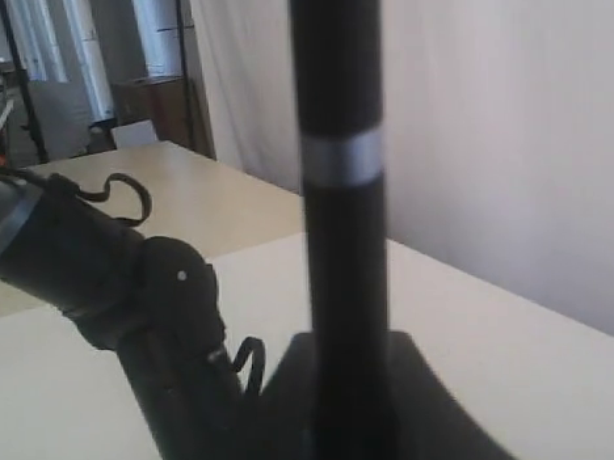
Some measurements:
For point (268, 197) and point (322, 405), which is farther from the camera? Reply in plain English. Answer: From the camera's viewpoint, the farther of point (268, 197) and point (322, 405) is point (268, 197).
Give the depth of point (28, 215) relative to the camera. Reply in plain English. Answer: The depth at point (28, 215) is 14.6in.
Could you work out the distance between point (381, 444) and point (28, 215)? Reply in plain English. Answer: As the crow flies, point (381, 444) to point (28, 215) is 13.0in.
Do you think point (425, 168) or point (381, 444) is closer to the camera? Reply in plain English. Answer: Comparing how far point (425, 168) and point (381, 444) are from the camera, the nearer is point (381, 444).
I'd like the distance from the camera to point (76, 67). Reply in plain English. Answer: From where the picture was taken, point (76, 67) is about 160.0in away.
